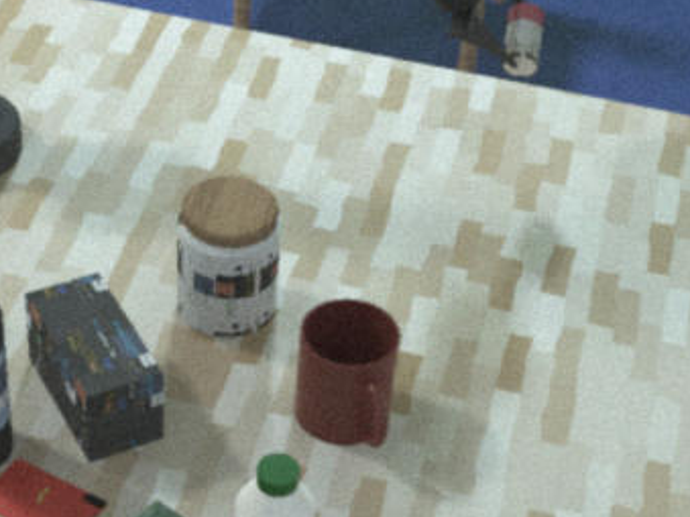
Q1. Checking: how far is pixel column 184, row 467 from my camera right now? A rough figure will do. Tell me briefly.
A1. The depth is 1.3 meters.

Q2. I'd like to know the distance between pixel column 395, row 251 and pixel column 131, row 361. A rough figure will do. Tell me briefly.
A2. Close to 0.3 meters.

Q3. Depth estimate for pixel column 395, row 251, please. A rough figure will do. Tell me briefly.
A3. The camera is 1.5 meters from pixel column 395, row 251.

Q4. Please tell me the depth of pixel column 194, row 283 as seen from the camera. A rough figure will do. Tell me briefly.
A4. 1.4 meters or so.

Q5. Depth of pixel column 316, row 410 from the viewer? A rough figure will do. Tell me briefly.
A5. Its depth is about 1.3 meters.

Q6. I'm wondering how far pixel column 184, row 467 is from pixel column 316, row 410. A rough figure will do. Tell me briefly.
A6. About 0.1 meters apart.

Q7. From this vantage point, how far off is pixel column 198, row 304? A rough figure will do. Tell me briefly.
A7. 1.4 meters, roughly.

